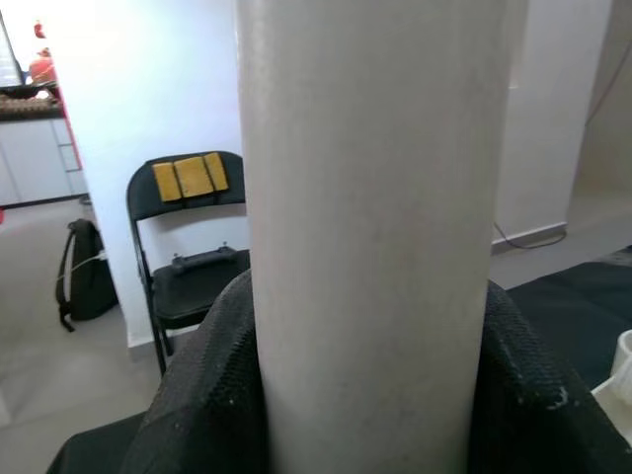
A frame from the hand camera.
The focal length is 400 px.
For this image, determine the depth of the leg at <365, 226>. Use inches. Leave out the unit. 2.1
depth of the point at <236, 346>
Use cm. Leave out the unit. 6.1
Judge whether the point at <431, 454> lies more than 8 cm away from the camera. No
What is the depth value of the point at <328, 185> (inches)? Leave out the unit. 2.1
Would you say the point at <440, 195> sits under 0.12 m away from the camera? Yes
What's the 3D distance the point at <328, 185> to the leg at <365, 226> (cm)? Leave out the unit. 0.7
